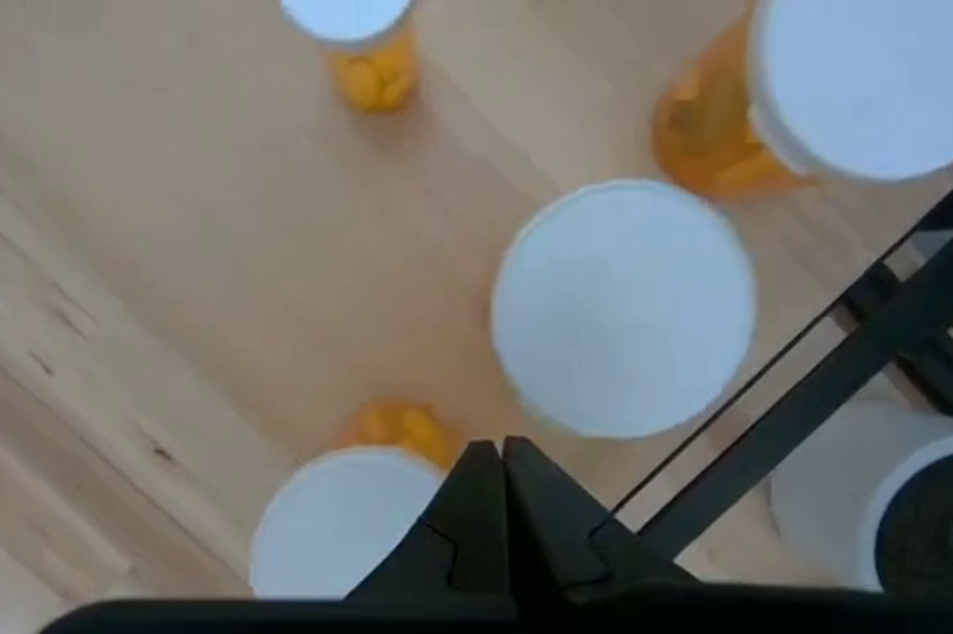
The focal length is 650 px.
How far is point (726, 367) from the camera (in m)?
0.108
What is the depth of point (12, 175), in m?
0.173
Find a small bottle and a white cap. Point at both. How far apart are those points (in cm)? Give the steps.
Small bottle: pixel (361, 28), depth ≈ 10.9 cm
White cap: pixel (625, 288), depth ≈ 10.6 cm
Offset in the image plane ≈ 6.2 cm
Depth offset = 10.9 − 10.6 = 0.3 cm
Distance = √(offset in the image plane² + depth offset²) = √(6.2² + 0.3²) = 6.2 cm
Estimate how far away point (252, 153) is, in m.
0.171
